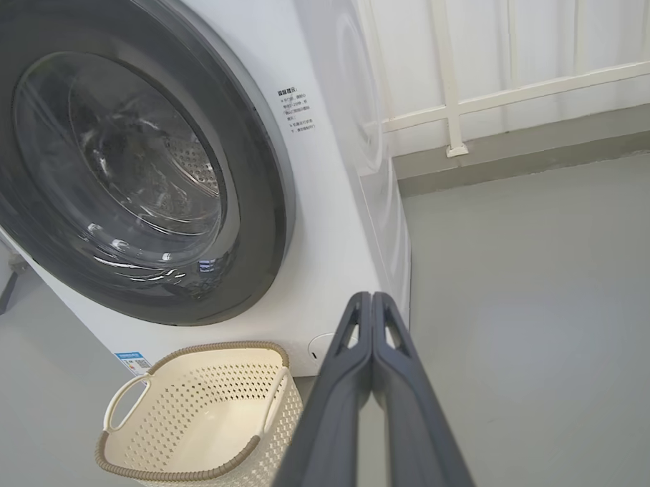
The camera sees the point at (349, 206) at a depth of 17in.
From the lens, the point at (459, 180) is about 42in away.
The distance between the camera and the point at (409, 136) comes out to 43in.
Of the point at (293, 192) and the point at (59, 317), the one sitting further away is the point at (59, 317).
The point at (480, 260) sits 30in from the camera.
The point at (59, 317) and the point at (409, 136) are 50in apart.
